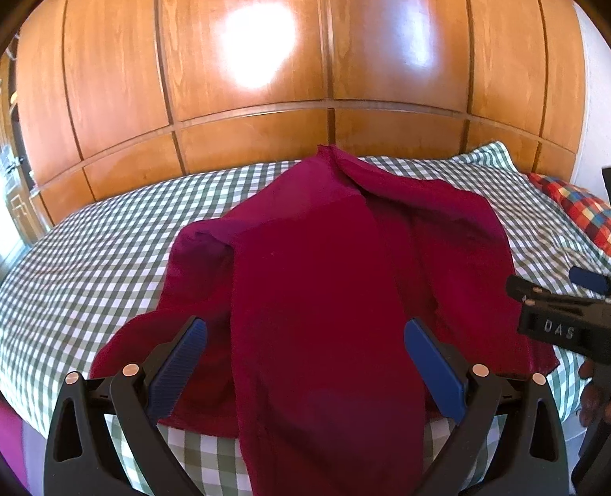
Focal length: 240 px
Operator: Figure out the depth difference between the point at (216, 150) and the closer point at (499, 201)
Robot: about 6.0 in
Operator: How far is the point at (249, 385) to the point at (129, 172)?
Robot: about 26.3 in
Operator: Tell me the distance from the viewpoint to the point at (249, 385).
Robot: about 5.8 in
Operator: For the point at (370, 111) and the point at (490, 292), how much farther from the camera is the first?
Robot: about 11.3 in
Operator: Which has the larger distance to the camera, the point at (197, 327) or the point at (129, 172)?
Robot: the point at (129, 172)
Operator: Length of the straight line joining the point at (499, 201) and the point at (197, 327)?
Robot: about 21.1 in
Operator: Please determine how far apart the point at (370, 111) and the point at (490, 292) are.
Robot: about 18.1 in
